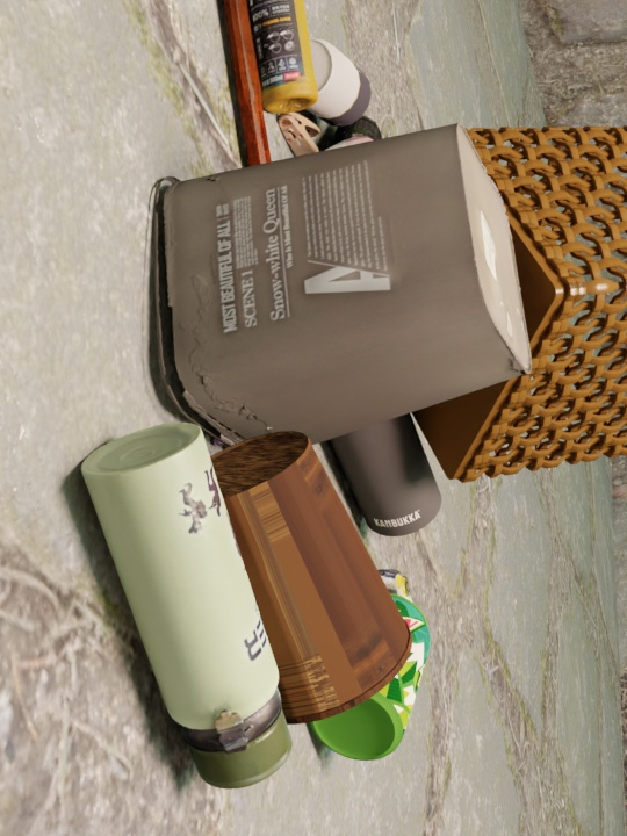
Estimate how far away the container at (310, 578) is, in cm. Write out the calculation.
Edges: (277, 432), (356, 705)
True span parallel to the image plane ≈ 20.1 cm
Span in the image = √((356 - 277)² + (705 - 432)²) = 284 px
Focal length ≈ 1070 px
Distance from the camera = focal length × true span / span in the image = 1070 × 20.1 / 284 = 75.7 cm
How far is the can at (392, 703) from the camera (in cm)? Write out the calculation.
Edges: (422, 612), (333, 752)
True span parallel to the image plane ≈ 14.7 cm
Span in the image = √((422 - 333)² + (752 - 612)²) = 166 px
Distance from the camera = focal length × true span / span in the image = 1070 × 14.7 / 166 = 94.8 cm
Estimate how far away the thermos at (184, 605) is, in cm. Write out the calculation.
Edges: (135, 432), (253, 785)
True span parallel to the image plane ≈ 23.2 cm
Span in the image = √((253 - 135)² + (785 - 432)²) = 372 px
Distance from the camera = focal length × true span / span in the image = 1070 × 23.2 / 372 = 66.7 cm
